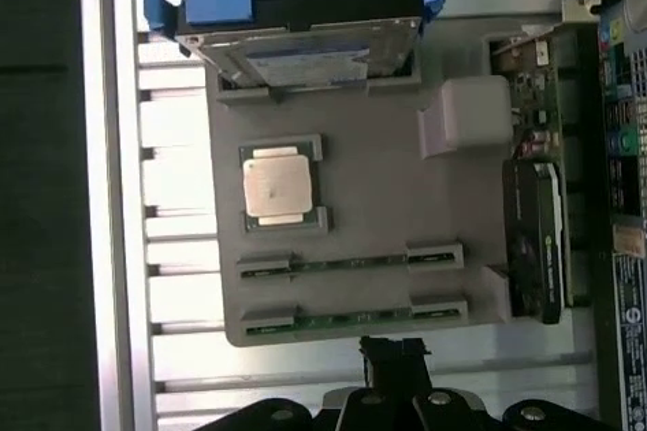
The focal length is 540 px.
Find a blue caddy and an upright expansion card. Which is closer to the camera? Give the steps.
Blue caddy: pixel (296, 23), depth ≈ 21.7 cm
Upright expansion card: pixel (535, 234), depth ≈ 29.8 cm
Depths: 21.7 < 29.8
Closer: blue caddy
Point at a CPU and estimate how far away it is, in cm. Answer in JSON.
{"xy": [275, 190], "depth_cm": 34.7}
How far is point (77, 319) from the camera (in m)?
1.199
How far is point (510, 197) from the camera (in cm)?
32.6
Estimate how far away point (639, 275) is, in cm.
34.1
